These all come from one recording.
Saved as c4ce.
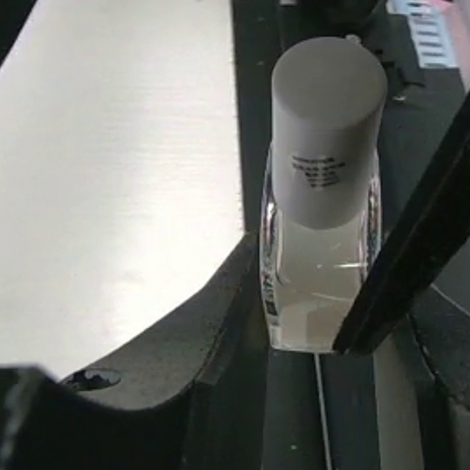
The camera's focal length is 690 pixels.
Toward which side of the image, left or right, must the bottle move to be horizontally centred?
Left
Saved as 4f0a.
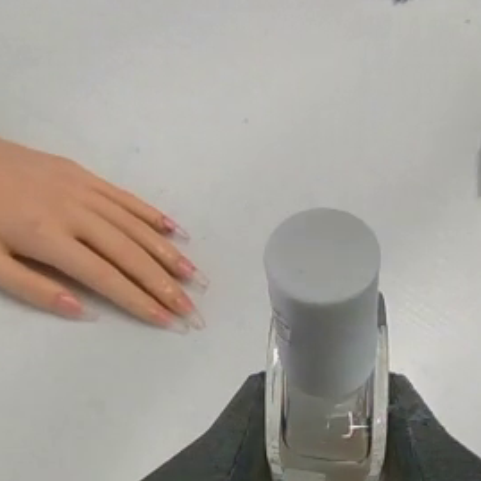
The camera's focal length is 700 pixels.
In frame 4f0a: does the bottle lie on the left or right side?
Right
